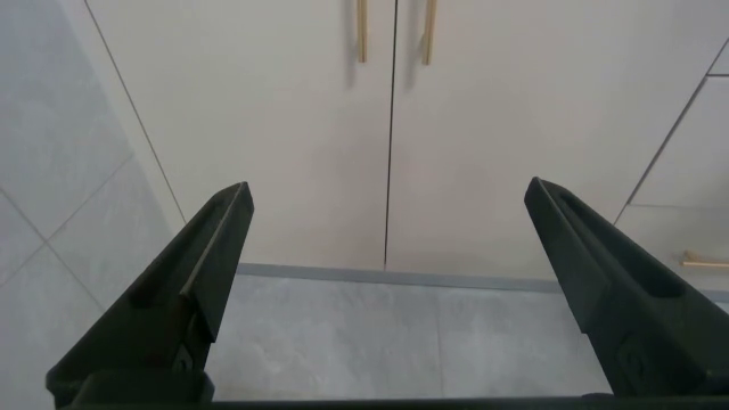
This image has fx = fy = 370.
How far is point (x=353, y=260) from me, looking through this camera (centimetres)? Roughly is fine. Just the number. Answer: 77
Distance of point (x=565, y=51) relative to point (x=228, y=32) (centimetres)? Roughly is fine. Just the number. Answer: 44
How far away from the viewer does point (x=284, y=167) sit (centimetres)? Roughly is fine. Just the number. Answer: 62
Nearer to camera: point (x=228, y=32), or point (x=352, y=247)? Answer: point (x=228, y=32)
How much is the distance from point (x=352, y=247) to point (x=284, y=79) (centimetres)? Roughly is fine. Just the number. Answer: 36
As seen in the photo, which lies farther from the camera: point (x=261, y=318) or point (x=565, y=51)? Answer: point (x=261, y=318)
